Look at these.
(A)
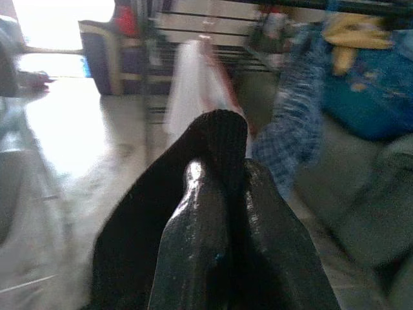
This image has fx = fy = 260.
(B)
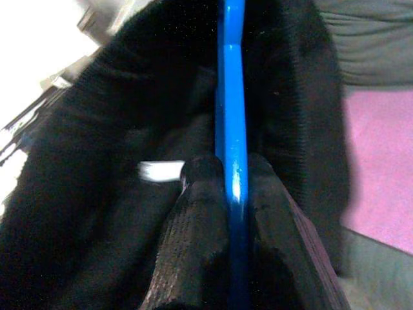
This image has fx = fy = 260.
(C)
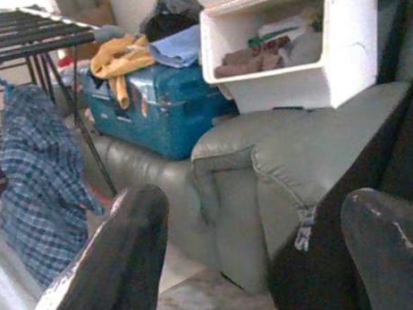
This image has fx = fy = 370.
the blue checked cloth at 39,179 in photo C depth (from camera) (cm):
63.8
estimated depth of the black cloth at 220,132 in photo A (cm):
7.9
